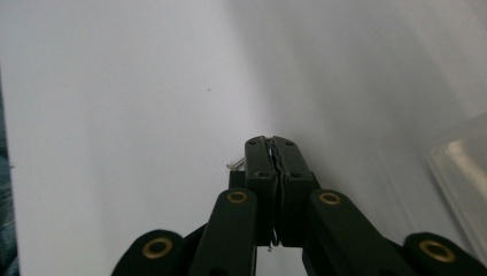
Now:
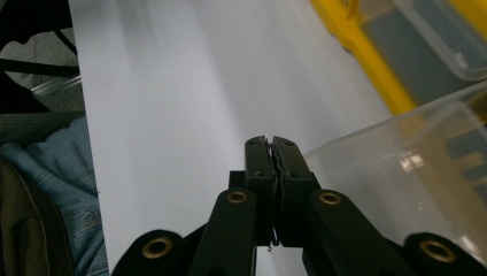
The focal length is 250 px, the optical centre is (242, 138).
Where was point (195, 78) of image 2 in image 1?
[176, 11]
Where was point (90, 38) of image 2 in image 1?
out of view
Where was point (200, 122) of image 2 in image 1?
[173, 81]
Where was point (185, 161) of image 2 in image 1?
[137, 143]
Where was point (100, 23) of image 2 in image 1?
out of view
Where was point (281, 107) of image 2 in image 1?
[318, 74]
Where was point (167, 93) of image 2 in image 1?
[125, 29]
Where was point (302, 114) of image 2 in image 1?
[353, 90]
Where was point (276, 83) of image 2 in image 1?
[311, 34]
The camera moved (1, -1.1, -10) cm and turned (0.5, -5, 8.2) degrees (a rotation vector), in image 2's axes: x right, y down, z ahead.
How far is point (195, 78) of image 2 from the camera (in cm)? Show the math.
Same point in image 1: (176, 11)
Lens distortion: small
Corrected for the turn = (176, 11) rotated by (-0.5, 5, -8.2) degrees = (182, 25)
Shift in y = 25 - 78 = -53 px
Pixels from centre = 25 - 138 = -113 px
Depth = (focal length * move down - pixels from centre * move ahead) / shift = (250 * (-1.1) - (-113) * (-10)) / (-53) = (-275 - 1130) / (-53) = -1405 / (-53) = 26.5 cm
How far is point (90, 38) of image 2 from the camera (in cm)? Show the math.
Same point in image 1: out of view, so can't triangulate
Estimated depth ≈ 32.4 cm
